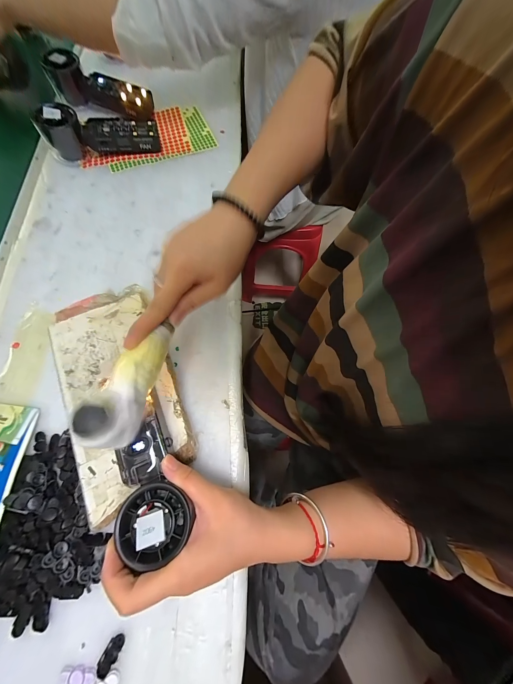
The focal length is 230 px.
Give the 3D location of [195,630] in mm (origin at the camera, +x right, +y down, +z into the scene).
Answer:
(-56, 262, 211)

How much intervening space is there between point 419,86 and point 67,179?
1.553 ft

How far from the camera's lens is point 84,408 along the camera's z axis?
15.7cm

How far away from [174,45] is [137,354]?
411 mm

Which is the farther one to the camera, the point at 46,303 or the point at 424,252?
the point at 46,303

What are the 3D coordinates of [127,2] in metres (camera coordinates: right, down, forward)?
(-0.148, -0.389, 0.266)

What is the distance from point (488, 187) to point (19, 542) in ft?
1.48

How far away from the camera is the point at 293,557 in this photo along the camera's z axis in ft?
0.70

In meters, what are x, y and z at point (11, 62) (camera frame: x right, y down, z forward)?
(-0.391, -0.447, 0.371)

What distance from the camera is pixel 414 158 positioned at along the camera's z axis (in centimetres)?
15.7

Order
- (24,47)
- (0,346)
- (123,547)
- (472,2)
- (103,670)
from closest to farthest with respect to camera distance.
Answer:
(472,2)
(123,547)
(103,670)
(0,346)
(24,47)

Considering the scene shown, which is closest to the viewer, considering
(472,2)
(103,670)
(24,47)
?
(472,2)

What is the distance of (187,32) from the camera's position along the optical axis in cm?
29.3

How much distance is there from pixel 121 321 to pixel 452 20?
1.136 feet

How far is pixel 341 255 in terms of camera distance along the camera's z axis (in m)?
0.25

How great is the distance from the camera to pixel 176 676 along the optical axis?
201 mm

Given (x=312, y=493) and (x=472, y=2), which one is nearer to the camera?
(x=472, y=2)

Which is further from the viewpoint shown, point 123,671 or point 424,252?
point 123,671

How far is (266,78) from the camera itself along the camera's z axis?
45.2 cm

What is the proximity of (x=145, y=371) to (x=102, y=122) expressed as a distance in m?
0.44

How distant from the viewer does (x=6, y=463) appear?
0.783 ft

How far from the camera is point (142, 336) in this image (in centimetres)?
19.5

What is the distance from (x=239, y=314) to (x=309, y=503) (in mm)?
230
